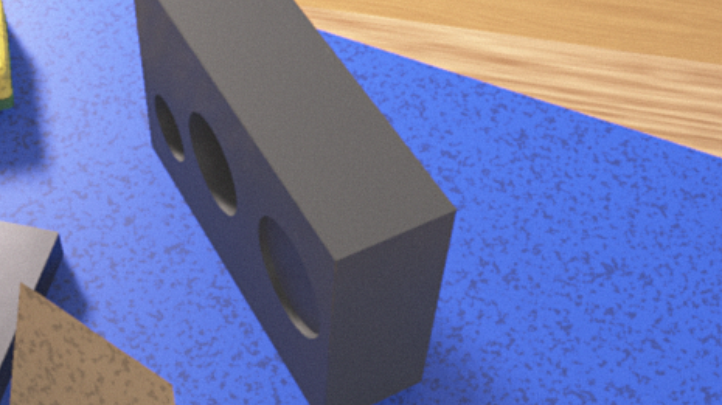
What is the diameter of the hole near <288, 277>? Approx. 4.6 cm
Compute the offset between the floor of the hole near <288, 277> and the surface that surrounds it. Approx. 0.3 cm
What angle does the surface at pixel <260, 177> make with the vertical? Approx. 0°
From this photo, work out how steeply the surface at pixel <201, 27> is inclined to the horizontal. Approx. 0°
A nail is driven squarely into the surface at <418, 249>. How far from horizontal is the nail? Approx. 0°
